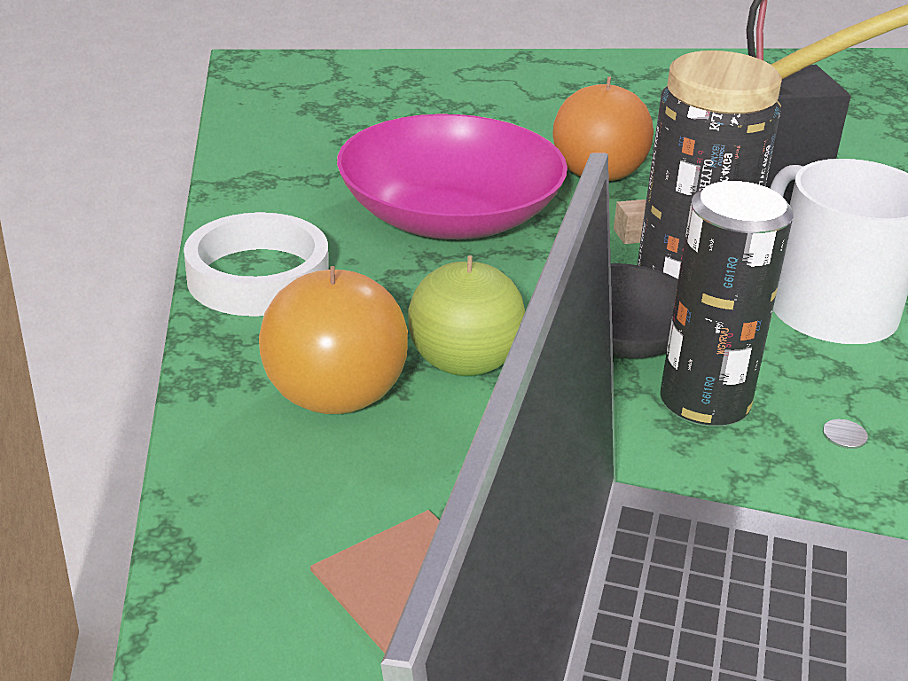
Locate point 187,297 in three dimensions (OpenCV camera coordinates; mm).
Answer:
(-172, -28, 796)

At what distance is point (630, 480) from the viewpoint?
66.2 cm

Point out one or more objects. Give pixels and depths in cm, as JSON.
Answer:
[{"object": "jar", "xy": [706, 142], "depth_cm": 74.0}, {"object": "coin", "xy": [845, 434], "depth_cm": 69.9}]

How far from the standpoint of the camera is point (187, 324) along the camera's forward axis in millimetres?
770

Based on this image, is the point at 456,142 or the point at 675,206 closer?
the point at 675,206

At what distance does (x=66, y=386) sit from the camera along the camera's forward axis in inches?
79.09

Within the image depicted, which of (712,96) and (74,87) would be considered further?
(74,87)

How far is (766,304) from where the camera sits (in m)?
0.658

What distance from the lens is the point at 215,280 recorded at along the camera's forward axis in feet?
2.529

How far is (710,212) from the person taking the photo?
0.635 metres

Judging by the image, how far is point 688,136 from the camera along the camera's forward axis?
0.744 metres

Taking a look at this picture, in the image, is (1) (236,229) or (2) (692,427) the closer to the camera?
(2) (692,427)

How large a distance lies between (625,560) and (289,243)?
36.2 cm

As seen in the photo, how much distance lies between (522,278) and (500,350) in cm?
13.4

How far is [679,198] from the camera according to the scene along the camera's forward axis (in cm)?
76.7

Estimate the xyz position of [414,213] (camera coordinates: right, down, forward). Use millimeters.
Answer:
(-26, -84, 816)

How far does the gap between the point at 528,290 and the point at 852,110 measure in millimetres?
442

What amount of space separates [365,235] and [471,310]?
0.200 metres
